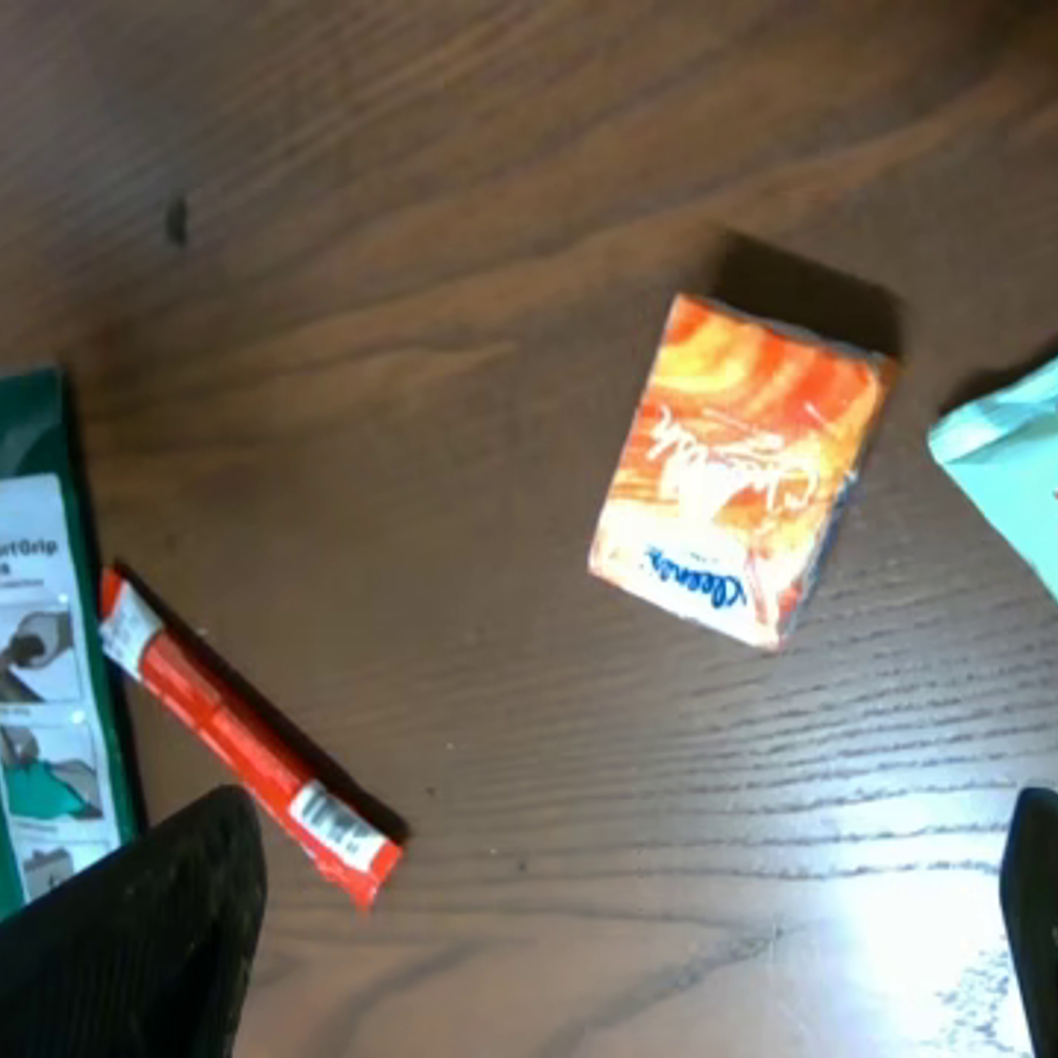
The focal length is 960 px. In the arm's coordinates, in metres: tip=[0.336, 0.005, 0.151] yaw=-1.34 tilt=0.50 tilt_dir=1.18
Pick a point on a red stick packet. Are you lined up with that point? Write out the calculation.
Red stick packet: at (354, 853)
Spot straight below the gripper: (885, 579)
Offset right in the picture ≈ -0.170 m
Offset up in the picture ≈ -0.107 m
Picture right, in the arm's axes = (cos(yaw), sin(yaw)) = (cos(-1.34), sin(-1.34)) = (0.229, -0.973)
Picture up, in the arm's axes = (-sin(yaw), cos(yaw)) = (0.973, 0.229)
Move = offset right × picture right + offset up × picture up = -0.170 × (0.229, -0.973) + (-0.107) × (0.973, 0.229) = (-0.143, 0.141) m
Target = tip + move = (0.336, 0.005) + (-0.143, 0.141) = (0.193, 0.146) m
Distance to move = √((-0.143)² + 0.141²) = 0.201 m
Lined up (within 0.02 m)? 0.201 ≥ 0.02, so no
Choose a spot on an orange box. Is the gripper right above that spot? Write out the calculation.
Orange box: at (759, 407)
Spot straight below the gripper: (885, 579)
Offset right in the picture ≈ -0.025 m
Offset up in the picture ≈ 0.044 m
Picture right, in the arm's axes = (cos(yaw), sin(yaw)) = (cos(-1.34), sin(-1.34)) = (0.229, -0.973)
Picture up, in the arm's axes = (-sin(yaw), cos(yaw)) = (0.973, 0.229)
Move = offset right × picture right + offset up × picture up = -0.025 × (0.229, -0.973) + 0.044 × (0.973, 0.229) = (0.037, 0.034) m
Target = tip + move = (0.336, 0.005) + (0.037, 0.034) = (0.373, 0.039) m
Distance to move = √(0.037² + 0.034²) = 0.050 m
Lined up (within 0.02 m)? 0.050 ≥ 0.02, so no
